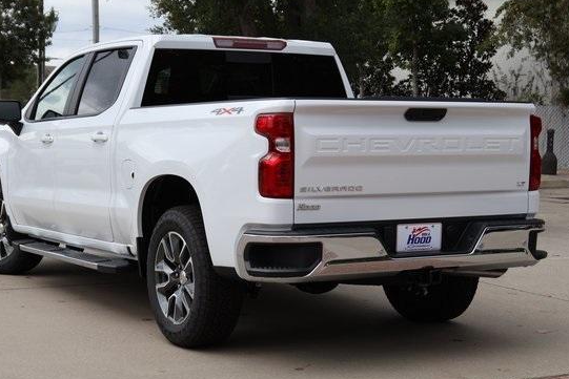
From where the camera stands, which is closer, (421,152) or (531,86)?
(421,152)

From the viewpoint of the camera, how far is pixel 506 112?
6136mm

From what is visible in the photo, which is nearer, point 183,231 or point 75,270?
point 183,231

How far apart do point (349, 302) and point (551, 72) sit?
70.7 ft

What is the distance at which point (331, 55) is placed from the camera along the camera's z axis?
313 inches

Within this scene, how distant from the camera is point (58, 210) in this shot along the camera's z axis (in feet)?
25.1

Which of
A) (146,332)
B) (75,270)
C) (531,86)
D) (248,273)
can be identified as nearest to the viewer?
(248,273)

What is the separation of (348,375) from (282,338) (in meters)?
1.00

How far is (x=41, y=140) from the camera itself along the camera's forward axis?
25.9 feet

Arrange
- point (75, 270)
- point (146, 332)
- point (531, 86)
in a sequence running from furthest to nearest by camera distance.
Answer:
point (531, 86) > point (75, 270) > point (146, 332)

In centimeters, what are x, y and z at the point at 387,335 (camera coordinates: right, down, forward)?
(72, 102, 675)

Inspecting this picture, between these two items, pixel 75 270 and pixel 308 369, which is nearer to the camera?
pixel 308 369

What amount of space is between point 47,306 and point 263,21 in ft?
71.1

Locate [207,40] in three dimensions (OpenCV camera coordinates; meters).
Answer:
(-0.59, -1.15, 7.39)

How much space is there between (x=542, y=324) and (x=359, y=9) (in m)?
22.4

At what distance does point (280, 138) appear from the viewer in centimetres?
534

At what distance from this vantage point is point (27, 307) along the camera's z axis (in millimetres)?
7398

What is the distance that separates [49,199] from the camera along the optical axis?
7755 millimetres

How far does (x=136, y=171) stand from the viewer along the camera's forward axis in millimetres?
6491

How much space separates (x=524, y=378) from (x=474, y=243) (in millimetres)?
867

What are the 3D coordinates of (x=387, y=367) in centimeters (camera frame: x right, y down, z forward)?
(62, 108, 581)

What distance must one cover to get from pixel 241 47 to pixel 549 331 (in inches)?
124

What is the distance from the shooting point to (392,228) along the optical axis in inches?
226
